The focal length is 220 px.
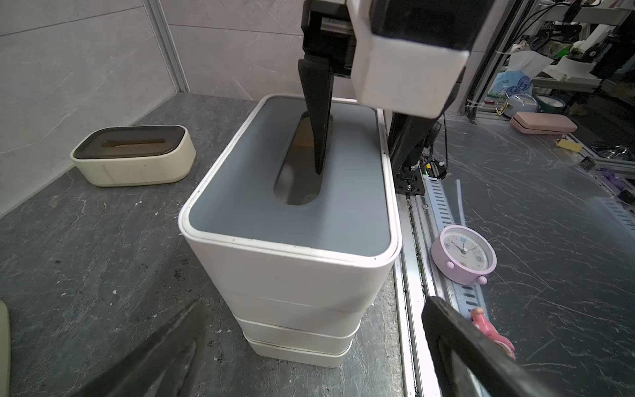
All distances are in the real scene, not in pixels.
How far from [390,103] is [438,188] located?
468 millimetres

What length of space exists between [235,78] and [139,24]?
286 millimetres

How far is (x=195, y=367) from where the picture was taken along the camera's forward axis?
0.298 ft

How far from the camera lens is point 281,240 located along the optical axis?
10.5 centimetres

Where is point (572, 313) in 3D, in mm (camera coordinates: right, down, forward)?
(370, 169, 321)

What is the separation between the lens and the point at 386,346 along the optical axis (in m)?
0.289

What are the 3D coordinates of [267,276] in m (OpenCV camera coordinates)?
(-0.026, 0.043, 0.117)

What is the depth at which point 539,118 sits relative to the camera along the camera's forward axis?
2.222ft

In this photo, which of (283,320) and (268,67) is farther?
(268,67)

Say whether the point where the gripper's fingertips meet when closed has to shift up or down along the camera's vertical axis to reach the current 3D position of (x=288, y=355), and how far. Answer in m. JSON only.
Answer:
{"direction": "down", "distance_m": 0.125}

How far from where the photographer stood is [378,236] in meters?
0.107

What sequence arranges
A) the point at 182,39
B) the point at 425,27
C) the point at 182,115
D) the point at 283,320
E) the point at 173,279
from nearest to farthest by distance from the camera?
1. the point at 425,27
2. the point at 283,320
3. the point at 173,279
4. the point at 182,115
5. the point at 182,39

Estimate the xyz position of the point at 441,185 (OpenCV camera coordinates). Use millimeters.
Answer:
(280, -8, 501)

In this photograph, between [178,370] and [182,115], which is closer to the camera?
[178,370]

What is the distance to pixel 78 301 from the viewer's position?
1.024ft

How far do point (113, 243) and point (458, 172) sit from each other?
714 mm

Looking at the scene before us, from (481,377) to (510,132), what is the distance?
0.843 meters

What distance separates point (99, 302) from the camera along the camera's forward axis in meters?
0.313

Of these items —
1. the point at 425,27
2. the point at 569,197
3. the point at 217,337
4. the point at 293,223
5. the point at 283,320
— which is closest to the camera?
the point at 425,27

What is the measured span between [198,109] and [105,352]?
2.052 feet

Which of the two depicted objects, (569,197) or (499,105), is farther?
(499,105)

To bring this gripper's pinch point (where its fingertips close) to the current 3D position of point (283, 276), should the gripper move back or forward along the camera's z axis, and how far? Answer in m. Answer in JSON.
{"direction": "forward", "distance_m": 0.019}

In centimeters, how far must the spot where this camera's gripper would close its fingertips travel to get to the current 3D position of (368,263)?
3.0

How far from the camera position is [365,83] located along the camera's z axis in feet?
0.294

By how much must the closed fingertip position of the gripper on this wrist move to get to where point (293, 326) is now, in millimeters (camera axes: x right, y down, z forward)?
(-18, 48, 75)

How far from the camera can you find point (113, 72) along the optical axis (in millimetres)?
601
